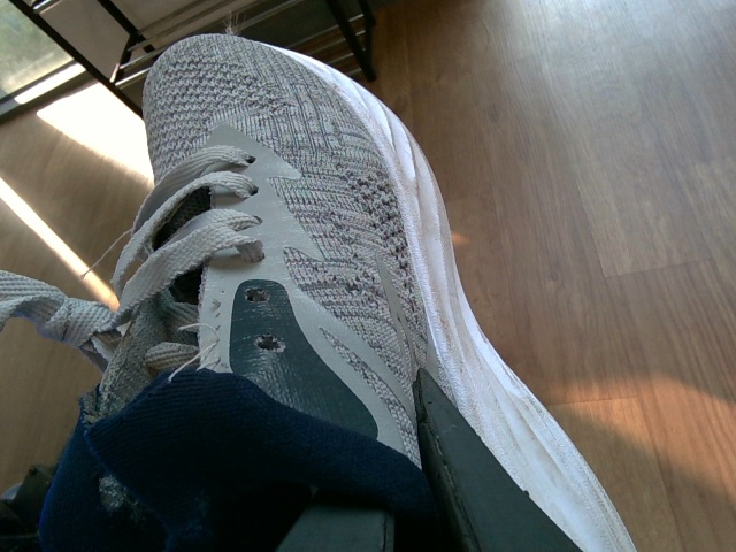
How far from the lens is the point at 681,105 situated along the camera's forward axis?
60.6 cm

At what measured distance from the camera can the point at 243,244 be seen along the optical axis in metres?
0.093

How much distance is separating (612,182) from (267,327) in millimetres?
636

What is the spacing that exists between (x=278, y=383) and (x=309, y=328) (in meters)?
0.013

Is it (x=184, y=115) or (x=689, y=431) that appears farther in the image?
(x=689, y=431)

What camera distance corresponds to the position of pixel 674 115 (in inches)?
23.80

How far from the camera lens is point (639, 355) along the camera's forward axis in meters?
0.503

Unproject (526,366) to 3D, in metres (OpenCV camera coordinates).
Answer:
(0.188, 0.101, 0.544)

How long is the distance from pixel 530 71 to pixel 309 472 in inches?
32.12

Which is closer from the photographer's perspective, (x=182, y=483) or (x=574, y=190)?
(x=182, y=483)

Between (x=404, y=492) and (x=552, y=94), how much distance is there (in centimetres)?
76.3

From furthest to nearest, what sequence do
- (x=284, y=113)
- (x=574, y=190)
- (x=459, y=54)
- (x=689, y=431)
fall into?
(x=459, y=54) → (x=574, y=190) → (x=689, y=431) → (x=284, y=113)

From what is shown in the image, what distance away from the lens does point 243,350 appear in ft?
0.243

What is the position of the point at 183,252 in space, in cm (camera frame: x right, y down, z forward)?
(-3.9, -0.6, 9.6)

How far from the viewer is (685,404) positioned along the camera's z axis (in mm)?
469

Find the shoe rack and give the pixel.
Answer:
(248, 22)

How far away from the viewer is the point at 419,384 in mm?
84

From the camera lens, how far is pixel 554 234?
600 mm
